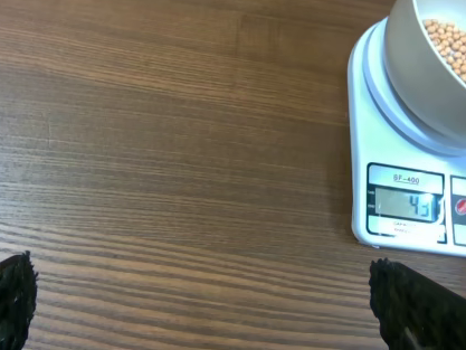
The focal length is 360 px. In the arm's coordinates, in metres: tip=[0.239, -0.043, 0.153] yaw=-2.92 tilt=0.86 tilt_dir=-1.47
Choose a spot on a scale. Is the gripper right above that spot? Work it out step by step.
Scale: at (440, 192)
Spot straight below the gripper: (175, 291)
Gap right in the picture ≈ 0.205 m
Gap up in the picture ≈ 0.075 m
Picture right, in the arm's axes = (cos(yaw), sin(yaw)) = (cos(-2.92), sin(-2.92)) = (-0.976, -0.220)
Picture up, in the arm's axes = (-sin(yaw), cos(yaw)) = (0.220, -0.976)
Move = gap right × picture right + gap up × picture up = 0.205 × (-0.976, -0.220) + 0.075 × (0.220, -0.976) = (-0.184, -0.118) m
New position = tip + move = (0.239, -0.043) + (-0.184, -0.118) = (0.055, -0.161) m
Distance to move = √((-0.184)² + (-0.118)²) = 0.219 m
Lined up (within 0.02 m)? 0.219 ≥ 0.02, so no
